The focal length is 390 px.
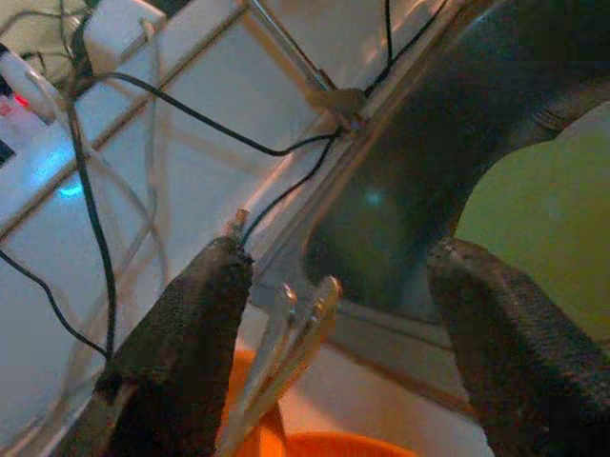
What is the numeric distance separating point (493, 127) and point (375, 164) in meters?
0.183

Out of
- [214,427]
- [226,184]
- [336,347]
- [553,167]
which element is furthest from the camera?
[226,184]

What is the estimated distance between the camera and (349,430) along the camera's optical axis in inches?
7.66

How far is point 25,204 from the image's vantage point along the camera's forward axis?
1.155 feet

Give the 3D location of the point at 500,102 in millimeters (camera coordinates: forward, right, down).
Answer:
(495, 250, -167)

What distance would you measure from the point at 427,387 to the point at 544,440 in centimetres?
12.2

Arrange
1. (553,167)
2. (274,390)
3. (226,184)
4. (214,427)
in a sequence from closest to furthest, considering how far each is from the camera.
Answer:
(214,427)
(274,390)
(553,167)
(226,184)

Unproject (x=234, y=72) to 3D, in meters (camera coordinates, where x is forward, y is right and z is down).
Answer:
(0.447, -0.085, -0.184)

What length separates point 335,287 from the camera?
13.5 cm

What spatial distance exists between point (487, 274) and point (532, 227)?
0.321 meters

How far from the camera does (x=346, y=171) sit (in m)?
0.437

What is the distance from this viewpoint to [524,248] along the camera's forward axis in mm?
353

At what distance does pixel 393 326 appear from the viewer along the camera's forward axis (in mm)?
219

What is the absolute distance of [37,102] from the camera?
38.2 cm

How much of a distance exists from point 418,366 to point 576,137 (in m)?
0.354

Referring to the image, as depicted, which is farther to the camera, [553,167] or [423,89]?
[423,89]

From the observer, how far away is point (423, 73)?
1.574ft

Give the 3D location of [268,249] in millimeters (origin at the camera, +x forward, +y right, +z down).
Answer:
(431, -44, 21)

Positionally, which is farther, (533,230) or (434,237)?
(434,237)

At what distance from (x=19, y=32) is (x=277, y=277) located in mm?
389

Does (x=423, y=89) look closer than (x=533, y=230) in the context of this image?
No

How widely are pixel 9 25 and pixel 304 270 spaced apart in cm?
41.5

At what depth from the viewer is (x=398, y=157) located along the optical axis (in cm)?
45.8
